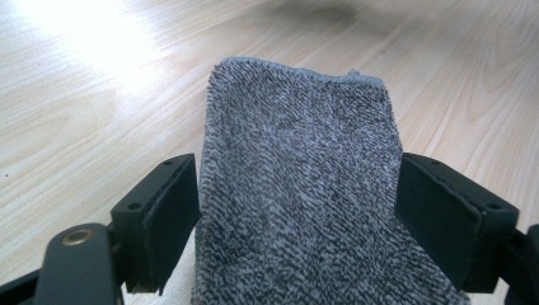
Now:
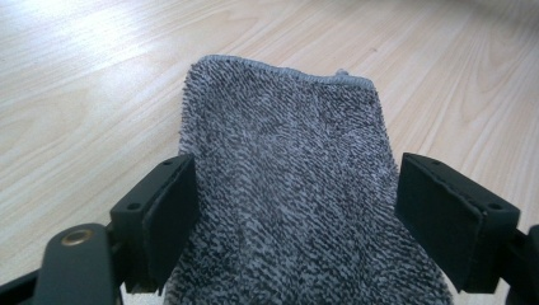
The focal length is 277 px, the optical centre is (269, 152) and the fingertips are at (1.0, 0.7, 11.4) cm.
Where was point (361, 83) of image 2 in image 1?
[372, 82]
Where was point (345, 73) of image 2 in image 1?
[356, 72]
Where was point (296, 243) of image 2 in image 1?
[315, 226]
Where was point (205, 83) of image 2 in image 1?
[227, 82]
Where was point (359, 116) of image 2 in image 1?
[370, 112]
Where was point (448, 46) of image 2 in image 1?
[455, 46]
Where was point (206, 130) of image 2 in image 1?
[230, 124]
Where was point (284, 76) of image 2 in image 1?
[299, 76]
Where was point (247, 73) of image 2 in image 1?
[265, 73]
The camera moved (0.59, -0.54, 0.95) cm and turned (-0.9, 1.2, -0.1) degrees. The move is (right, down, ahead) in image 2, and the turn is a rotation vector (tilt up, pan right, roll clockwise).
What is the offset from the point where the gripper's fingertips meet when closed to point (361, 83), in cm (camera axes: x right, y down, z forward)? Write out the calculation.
In image 1: (372, 82)
Lens distortion: small
Without the rotation = (372, 82) rotated by (0.9, -1.2, 0.1) degrees = (366, 78)
Disparity in x = 366 - 361 = 5 px, too small to triangulate
Depth by eye ≈ 14.2 cm
Right of the camera = (x - centre x) × depth / focal length = (361 - 269) × 14.2 / 277 = 4.7 cm
Down from the camera = (y - centre y) × depth / focal length = (83 - 152) × 14.2 / 277 = -3.5 cm
Offset = (right, down, depth) - fingertips = (4.7, -3.5, 14.2) - (1.0, 0.7, 11.4) = (3.7, -4.2, 2.8) cm
Between the fingers? no
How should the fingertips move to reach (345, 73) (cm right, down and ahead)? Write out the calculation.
In image 1: (356, 72)
Lens distortion: small
Without the rotation = (356, 72) rotated by (0.9, -1.2, 0.1) degrees = (350, 68)
Disparity in x = 350 - 345 = 5 px, too small to triangulate
Depth by eye ≈ 14.7 cm
Right of the camera = (x - centre x) × depth / focal length = (345 - 269) × 14.7 / 277 = 4.0 cm
Down from the camera = (y - centre y) × depth / focal length = (73 - 152) × 14.7 / 277 = -4.2 cm
Offset = (right, down, depth) - fingertips = (4.0, -4.2, 14.7) - (1.0, 0.7, 11.4) = (3.0, -4.9, 3.3) cm
Between the fingers? no
